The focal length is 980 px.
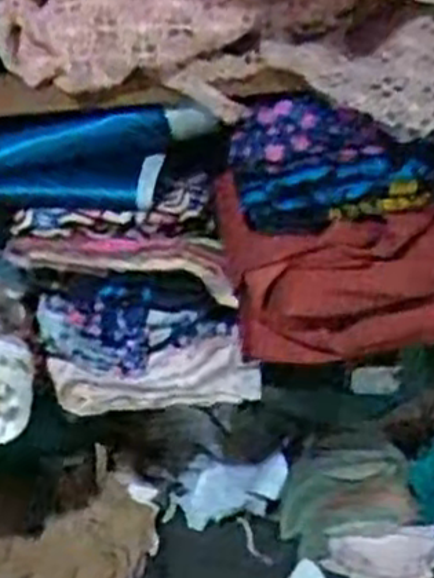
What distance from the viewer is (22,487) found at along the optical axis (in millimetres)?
1022

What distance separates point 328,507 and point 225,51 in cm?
46.6

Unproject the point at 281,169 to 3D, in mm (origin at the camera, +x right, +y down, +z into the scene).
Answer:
(50, -93, 768)

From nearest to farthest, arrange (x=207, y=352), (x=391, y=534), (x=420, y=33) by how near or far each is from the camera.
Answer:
(x=420, y=33) → (x=207, y=352) → (x=391, y=534)

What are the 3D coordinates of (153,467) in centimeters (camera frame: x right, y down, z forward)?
(-6.8, 19.2, 105.2)

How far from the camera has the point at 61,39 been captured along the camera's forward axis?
699 mm

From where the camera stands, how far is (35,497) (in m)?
1.023

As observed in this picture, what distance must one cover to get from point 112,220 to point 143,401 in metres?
0.156

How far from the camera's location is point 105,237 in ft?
2.565

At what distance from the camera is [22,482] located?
1025 mm

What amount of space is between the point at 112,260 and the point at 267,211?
5.09 inches

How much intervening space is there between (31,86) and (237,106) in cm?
15.7

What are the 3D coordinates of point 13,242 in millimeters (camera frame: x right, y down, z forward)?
(-162, -36, 774)

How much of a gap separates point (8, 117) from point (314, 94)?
0.232m

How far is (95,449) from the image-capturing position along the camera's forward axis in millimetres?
1047

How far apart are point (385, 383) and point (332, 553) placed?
258 mm

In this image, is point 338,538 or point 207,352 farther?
point 338,538

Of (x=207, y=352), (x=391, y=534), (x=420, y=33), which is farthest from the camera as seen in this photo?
(x=391, y=534)

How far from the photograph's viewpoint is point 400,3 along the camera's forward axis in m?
0.729

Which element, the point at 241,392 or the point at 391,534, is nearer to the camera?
the point at 241,392

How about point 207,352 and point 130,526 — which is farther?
point 130,526

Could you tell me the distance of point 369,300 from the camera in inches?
29.09

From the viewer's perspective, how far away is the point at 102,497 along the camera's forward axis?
100.4 cm
